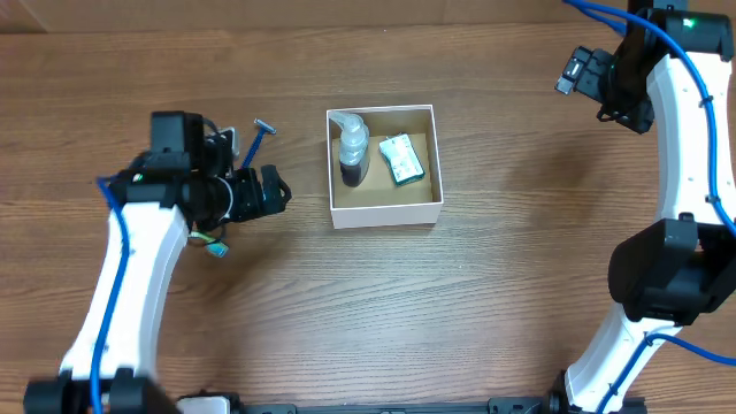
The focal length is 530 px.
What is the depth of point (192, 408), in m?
0.584
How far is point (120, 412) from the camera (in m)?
0.388
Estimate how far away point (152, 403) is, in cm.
40.8
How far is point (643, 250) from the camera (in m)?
0.493
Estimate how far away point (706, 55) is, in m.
0.516
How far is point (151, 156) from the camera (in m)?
0.590
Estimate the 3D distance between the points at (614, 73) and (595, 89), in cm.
4.6
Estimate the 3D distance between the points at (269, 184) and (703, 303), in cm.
51.3
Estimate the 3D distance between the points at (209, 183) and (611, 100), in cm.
53.4
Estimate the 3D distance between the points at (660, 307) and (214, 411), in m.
0.514
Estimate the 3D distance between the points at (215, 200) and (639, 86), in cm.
53.2
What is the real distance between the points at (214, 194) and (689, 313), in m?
0.536
